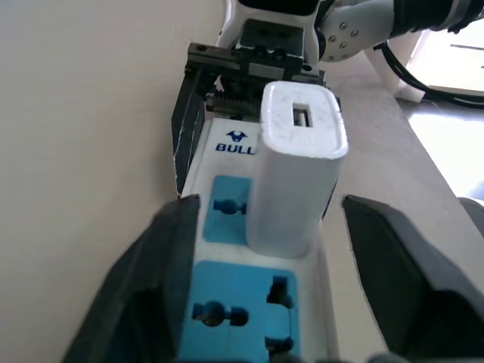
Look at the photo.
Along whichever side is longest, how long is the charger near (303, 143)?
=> 5.9 cm
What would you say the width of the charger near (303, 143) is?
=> 2.3 cm
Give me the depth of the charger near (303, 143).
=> 7.8 cm
